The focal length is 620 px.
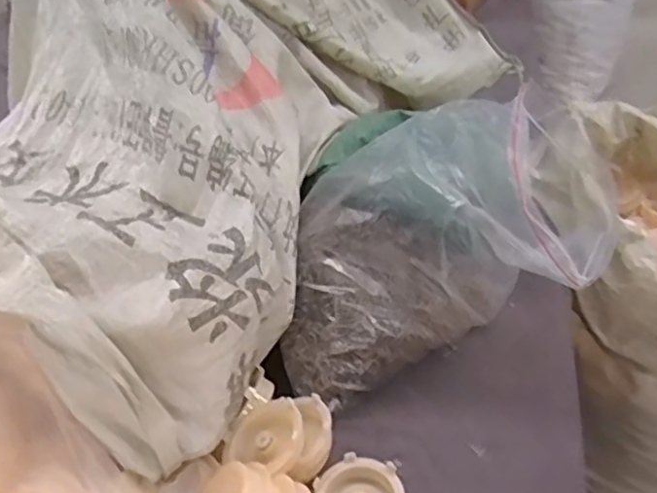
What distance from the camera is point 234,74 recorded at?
54.7cm

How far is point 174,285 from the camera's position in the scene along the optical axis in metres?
0.376

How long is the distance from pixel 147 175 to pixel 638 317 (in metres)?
0.456

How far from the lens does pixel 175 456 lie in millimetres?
373

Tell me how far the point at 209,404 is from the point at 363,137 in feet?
0.973

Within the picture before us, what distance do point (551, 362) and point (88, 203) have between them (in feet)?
1.267

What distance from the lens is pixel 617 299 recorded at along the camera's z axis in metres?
0.585

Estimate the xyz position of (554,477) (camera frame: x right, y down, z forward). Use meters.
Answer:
(0.153, 0.157, 0.422)

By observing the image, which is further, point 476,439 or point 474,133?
point 474,133

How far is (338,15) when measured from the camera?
0.741m

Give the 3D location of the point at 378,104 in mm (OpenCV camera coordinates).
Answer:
(58, -167, 721)

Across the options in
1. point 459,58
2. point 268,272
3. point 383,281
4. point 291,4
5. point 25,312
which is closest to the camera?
point 25,312

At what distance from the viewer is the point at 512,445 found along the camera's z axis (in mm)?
443

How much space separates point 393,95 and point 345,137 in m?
0.169

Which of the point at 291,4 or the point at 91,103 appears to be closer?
the point at 91,103

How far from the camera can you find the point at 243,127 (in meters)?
0.526

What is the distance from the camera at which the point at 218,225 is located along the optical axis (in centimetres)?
42.0

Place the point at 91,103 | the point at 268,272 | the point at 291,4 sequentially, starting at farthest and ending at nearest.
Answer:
the point at 291,4
the point at 91,103
the point at 268,272

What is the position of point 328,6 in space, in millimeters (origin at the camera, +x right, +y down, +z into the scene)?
(0, -286, 729)

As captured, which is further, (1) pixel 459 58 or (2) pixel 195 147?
(1) pixel 459 58

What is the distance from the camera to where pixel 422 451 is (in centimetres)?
45.2

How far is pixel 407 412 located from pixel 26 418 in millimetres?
259

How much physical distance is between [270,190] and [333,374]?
15.1cm
